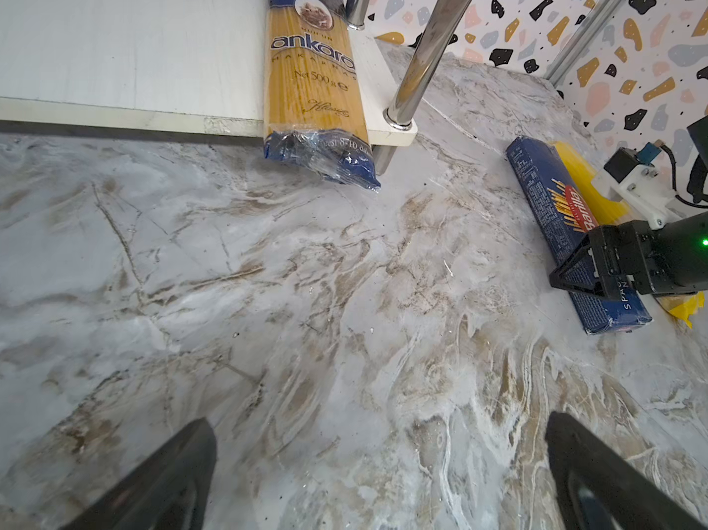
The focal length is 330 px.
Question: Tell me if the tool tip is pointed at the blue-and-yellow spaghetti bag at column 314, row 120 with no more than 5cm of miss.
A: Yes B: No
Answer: B

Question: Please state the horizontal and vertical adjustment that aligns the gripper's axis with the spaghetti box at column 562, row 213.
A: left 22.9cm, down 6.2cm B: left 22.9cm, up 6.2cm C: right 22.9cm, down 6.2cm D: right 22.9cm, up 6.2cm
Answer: C

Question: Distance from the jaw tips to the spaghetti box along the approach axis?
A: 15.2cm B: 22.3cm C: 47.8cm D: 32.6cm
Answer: D

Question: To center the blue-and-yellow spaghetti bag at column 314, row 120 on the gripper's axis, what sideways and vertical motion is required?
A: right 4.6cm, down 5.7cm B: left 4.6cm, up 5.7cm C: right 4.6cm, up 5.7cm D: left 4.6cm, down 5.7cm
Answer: B

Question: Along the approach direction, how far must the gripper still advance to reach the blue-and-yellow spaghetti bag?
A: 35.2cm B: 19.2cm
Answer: B

